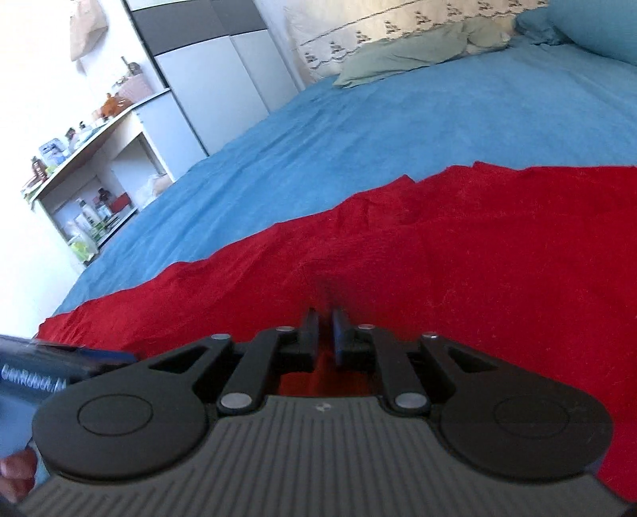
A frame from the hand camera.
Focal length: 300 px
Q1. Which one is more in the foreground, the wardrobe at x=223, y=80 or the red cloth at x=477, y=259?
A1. the red cloth

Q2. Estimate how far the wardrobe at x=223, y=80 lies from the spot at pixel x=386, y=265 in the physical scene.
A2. approx. 1594 mm

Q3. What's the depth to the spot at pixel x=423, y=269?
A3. approx. 138 mm

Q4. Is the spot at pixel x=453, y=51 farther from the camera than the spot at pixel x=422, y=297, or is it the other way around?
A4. the spot at pixel x=453, y=51

